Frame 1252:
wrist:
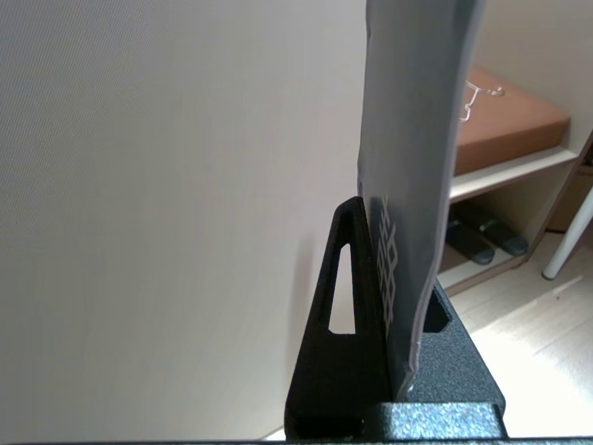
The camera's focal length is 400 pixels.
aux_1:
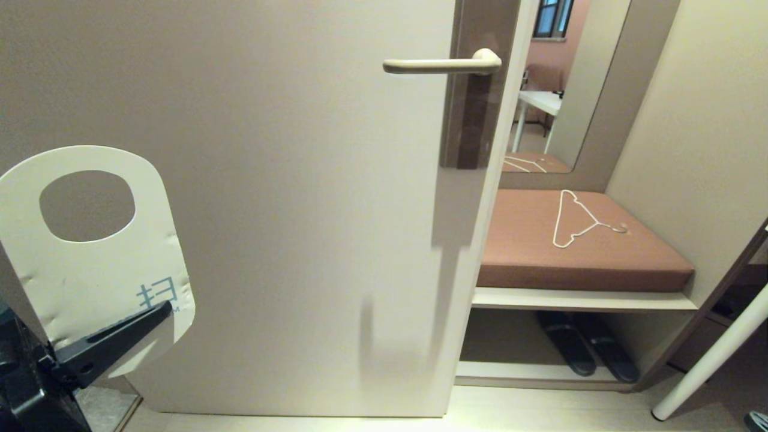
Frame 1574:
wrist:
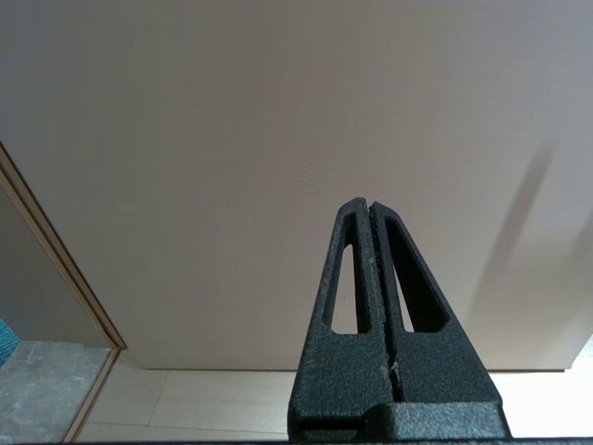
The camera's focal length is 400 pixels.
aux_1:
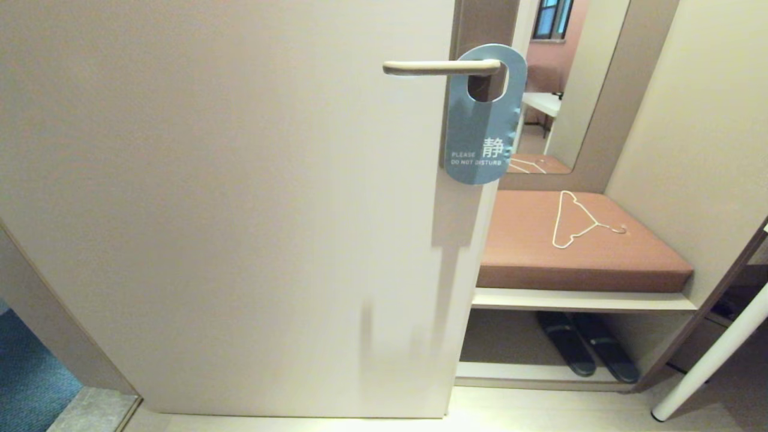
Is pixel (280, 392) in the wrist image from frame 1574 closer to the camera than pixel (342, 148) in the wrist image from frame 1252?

No

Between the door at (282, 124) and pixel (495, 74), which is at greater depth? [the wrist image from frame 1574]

The door at (282, 124)

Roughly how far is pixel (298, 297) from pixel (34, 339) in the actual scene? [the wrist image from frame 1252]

Around 0.329 meters

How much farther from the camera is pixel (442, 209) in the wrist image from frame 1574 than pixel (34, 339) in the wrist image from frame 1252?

0.138 meters

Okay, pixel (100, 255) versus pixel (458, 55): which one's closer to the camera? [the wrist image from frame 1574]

Pixel (458, 55)

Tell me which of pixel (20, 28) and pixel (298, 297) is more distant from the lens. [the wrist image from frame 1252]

Pixel (298, 297)

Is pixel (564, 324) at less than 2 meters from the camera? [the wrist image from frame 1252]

Yes

